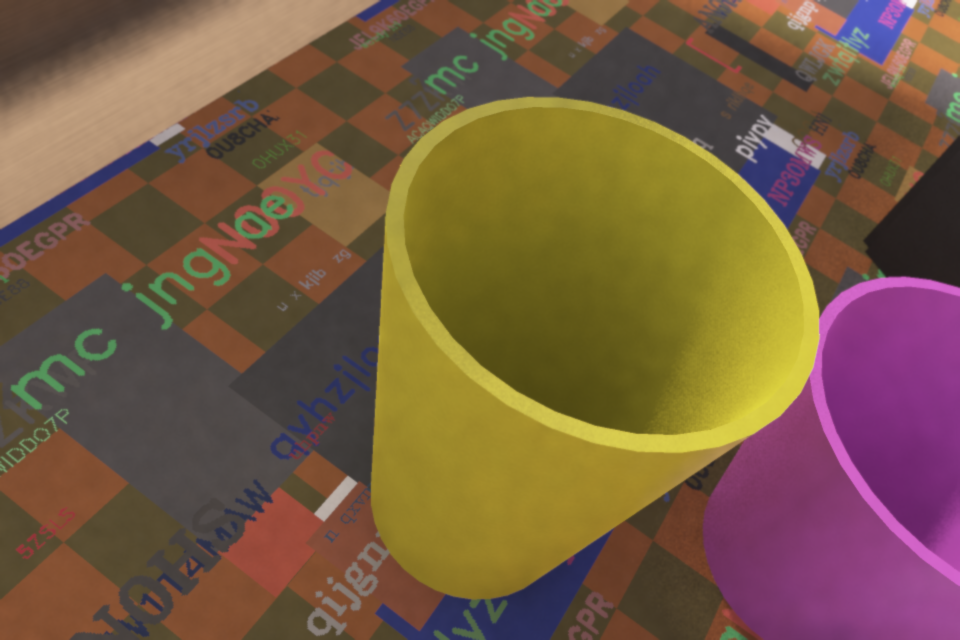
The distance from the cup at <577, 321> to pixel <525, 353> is 20mm.
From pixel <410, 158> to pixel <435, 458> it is 55mm.
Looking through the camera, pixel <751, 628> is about 230mm away.
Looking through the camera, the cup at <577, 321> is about 211mm away.
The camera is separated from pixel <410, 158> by 150mm.
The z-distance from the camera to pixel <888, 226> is 328mm.
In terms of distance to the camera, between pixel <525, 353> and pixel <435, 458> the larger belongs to pixel <525, 353>.
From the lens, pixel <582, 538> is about 171mm away.
